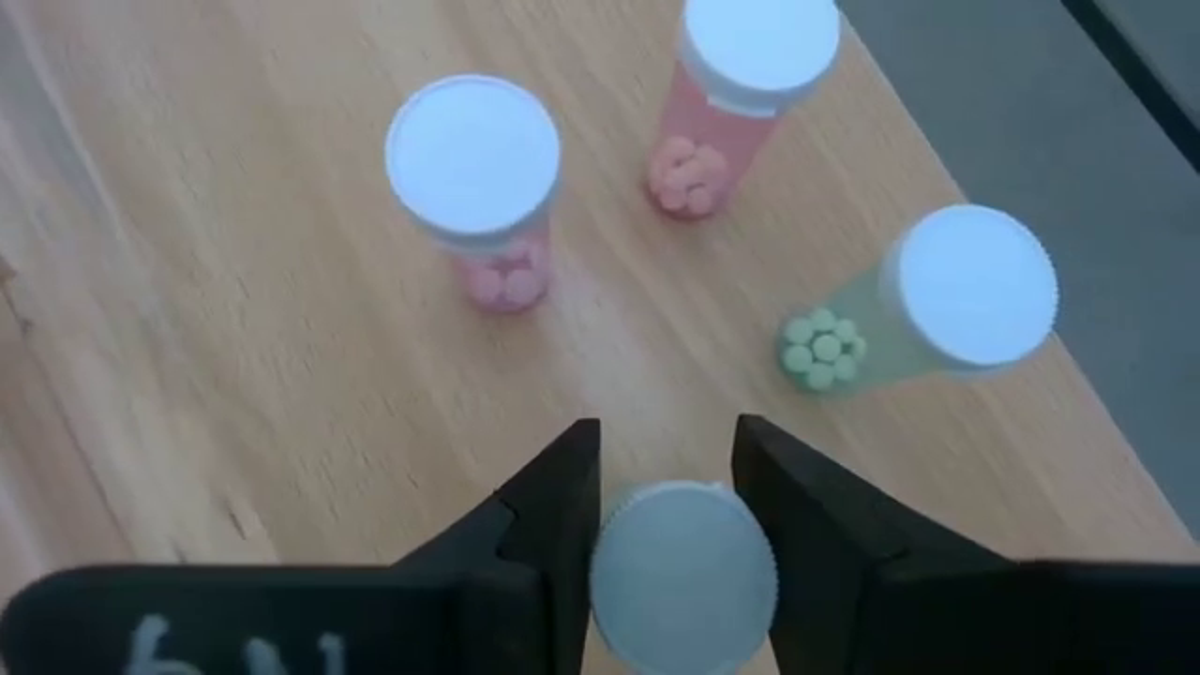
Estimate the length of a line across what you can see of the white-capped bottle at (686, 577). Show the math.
Actual size ≈ 2.5 cm
Endpoints: (591, 577), (779, 577)
Size in the image = 779 − 591 = 188 px
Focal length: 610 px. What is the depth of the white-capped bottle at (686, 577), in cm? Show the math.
Distance from the camera = focal length × actual size ÷ size in the image = 610 × 2.5 ÷ 188 = 8.1 cm
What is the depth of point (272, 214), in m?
0.15
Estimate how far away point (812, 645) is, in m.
0.08
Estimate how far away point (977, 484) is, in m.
0.15
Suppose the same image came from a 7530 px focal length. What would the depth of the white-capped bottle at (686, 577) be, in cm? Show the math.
Distance from the camera = focal length × actual size ÷ size in the image = 7530 × 2.5 ÷ 188 = 100.1 cm
